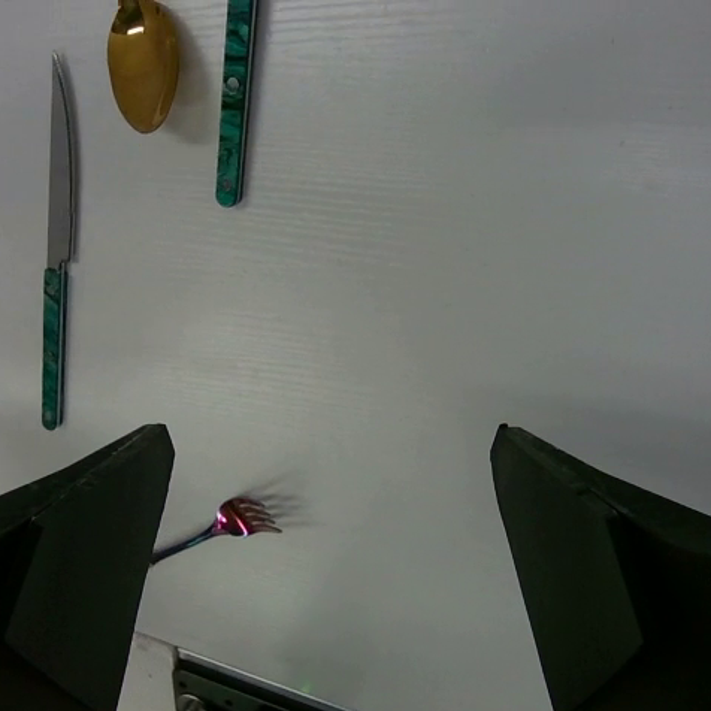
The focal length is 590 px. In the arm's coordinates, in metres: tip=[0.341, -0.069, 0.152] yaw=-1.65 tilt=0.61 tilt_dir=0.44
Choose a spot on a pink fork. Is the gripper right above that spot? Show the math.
Pink fork: pixel (229, 523)
Where the gripper would land: (436, 301)
Error right in the image ≈ -0.125 m
Error up in the image ≈ -0.153 m
Image right, in the arm's axes = (cos(yaw), sin(yaw)) = (cos(-1.65), sin(-1.65)) = (-0.079, -0.997)
Image up, in the arm's axes = (-sin(yaw), cos(yaw)) = (0.997, -0.079)
Move = error right · image right + error up · image up = -0.125 · (-0.079, -0.997) + (-0.153) · (0.997, -0.079) = (-0.143, 0.137) m
Goal = tip + move = (0.341, -0.069) + (-0.143, 0.137) = (0.198, 0.068) m
Distance to move = √((-0.143)² + 0.137²) = 0.198 m
Lined up (within 0.02 m)? 0.198 ≥ 0.02, so no
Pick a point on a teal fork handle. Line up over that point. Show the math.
Teal fork handle: pixel (236, 105)
Where the gripper would land: (436, 301)
Error right in the image ≈ -0.095 m
Error up in the image ≈ 0.091 m
Image right, in the arm's axes = (cos(yaw), sin(yaw)) = (cos(-1.65), sin(-1.65)) = (-0.079, -0.997)
Image up, in the arm's axes = (-sin(yaw), cos(yaw)) = (0.997, -0.079)
Move = error right · image right + error up · image up = -0.095 · (-0.079, -0.997) + 0.091 · (0.997, -0.079) = (0.098, 0.088) m
Goal = tip + move = (0.341, -0.069) + (0.098, 0.088) = (0.439, 0.019) m
Distance to move = √(0.098² + 0.088²) = 0.132 m
Lined up already (within 0.02 m)? 0.132 ≥ 0.02, so no
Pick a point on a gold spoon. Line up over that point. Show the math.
Gold spoon: pixel (142, 60)
Where the gripper would land: (436, 301)
Error right in the image ≈ -0.136 m
Error up in the image ≈ 0.111 m
Image right, in the arm's axes = (cos(yaw), sin(yaw)) = (cos(-1.65), sin(-1.65)) = (-0.079, -0.997)
Image up, in the arm's axes = (-sin(yaw), cos(yaw)) = (0.997, -0.079)
Move = error right · image right + error up · image up = -0.136 · (-0.079, -0.997) + 0.111 · (0.997, -0.079) = (0.121, 0.127) m
Goal = tip + move = (0.341, -0.069) + (0.121, 0.127) = (0.462, 0.058) m
Distance to move = √(0.121² + 0.127²) = 0.175 m
Lined up already (within 0.02 m)? 0.175 ≥ 0.02, so no
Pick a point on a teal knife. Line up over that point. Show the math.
Teal knife: pixel (53, 269)
Where the gripper would land: (436, 301)
Error right in the image ≈ -0.231 m
Error up in the image ≈ 0.005 m
Image right, in the arm's axes = (cos(yaw), sin(yaw)) = (cos(-1.65), sin(-1.65)) = (-0.079, -0.997)
Image up, in the arm's axes = (-sin(yaw), cos(yaw)) = (0.997, -0.079)
Move = error right · image right + error up · image up = -0.231 · (-0.079, -0.997) + 0.005 · (0.997, -0.079) = (0.023, 0.230) m
Goal = tip + move = (0.341, -0.069) + (0.023, 0.230) = (0.364, 0.161) m
Distance to move = √(0.023² + 0.230²) = 0.231 m
Lined up already (within 0.02 m)? 0.231 ≥ 0.02, so no
